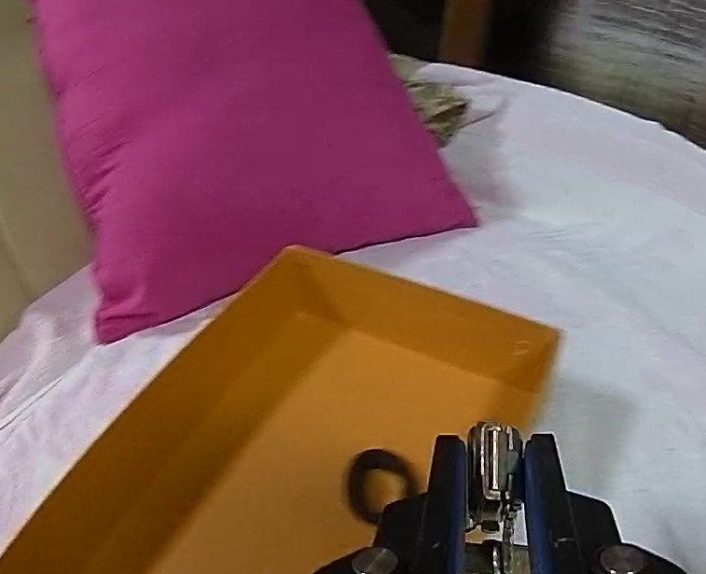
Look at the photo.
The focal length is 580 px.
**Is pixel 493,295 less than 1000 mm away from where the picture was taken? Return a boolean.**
True

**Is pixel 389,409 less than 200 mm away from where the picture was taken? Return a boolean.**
False

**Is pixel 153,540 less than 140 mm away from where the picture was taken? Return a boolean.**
False

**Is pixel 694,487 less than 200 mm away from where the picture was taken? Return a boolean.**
False

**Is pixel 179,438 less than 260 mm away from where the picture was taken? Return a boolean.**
False

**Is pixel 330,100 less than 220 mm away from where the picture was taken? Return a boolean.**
False

